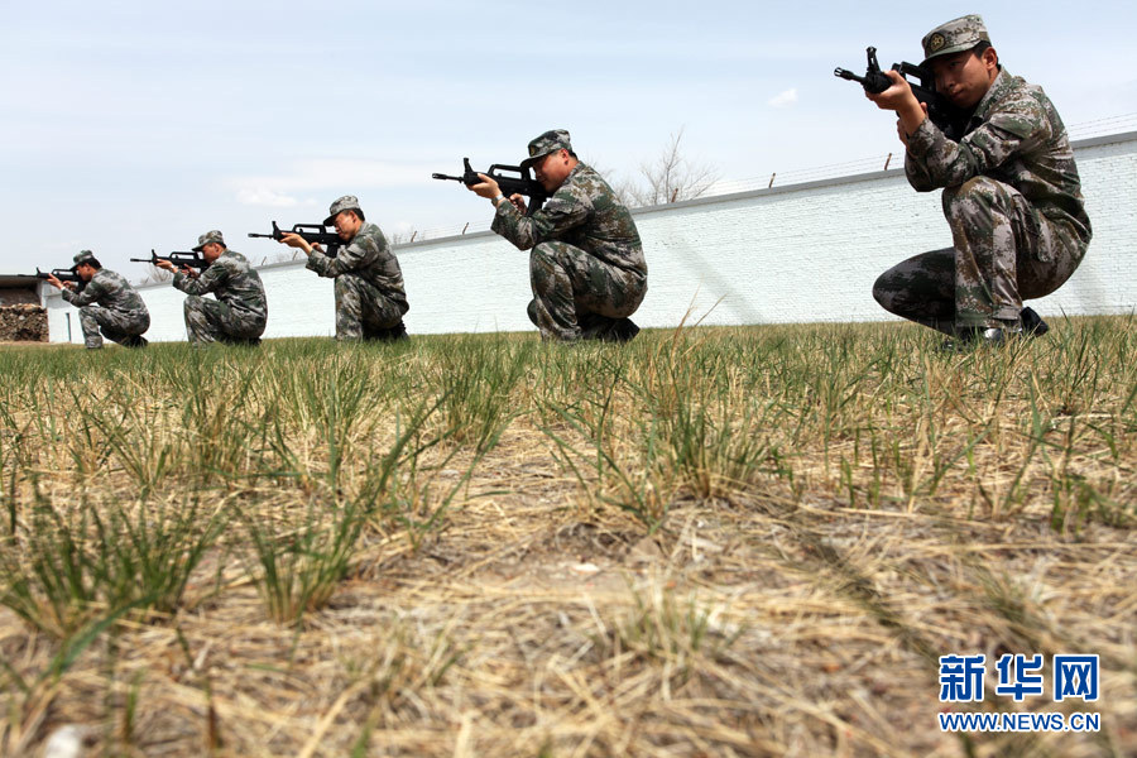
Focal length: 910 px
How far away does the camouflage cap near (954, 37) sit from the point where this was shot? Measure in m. ~2.84 meters.
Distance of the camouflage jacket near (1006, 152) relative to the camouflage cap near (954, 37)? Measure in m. ~0.40 meters.
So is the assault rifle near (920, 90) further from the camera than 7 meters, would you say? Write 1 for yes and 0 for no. 0
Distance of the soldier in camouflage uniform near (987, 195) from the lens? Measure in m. ~2.81 meters.
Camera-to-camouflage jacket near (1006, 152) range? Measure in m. ~2.76 meters.
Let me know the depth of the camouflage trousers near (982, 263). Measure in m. ~2.85 meters.
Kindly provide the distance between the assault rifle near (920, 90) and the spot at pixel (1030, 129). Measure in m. ~0.40 meters.
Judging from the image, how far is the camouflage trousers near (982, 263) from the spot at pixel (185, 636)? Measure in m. ~2.53 meters.
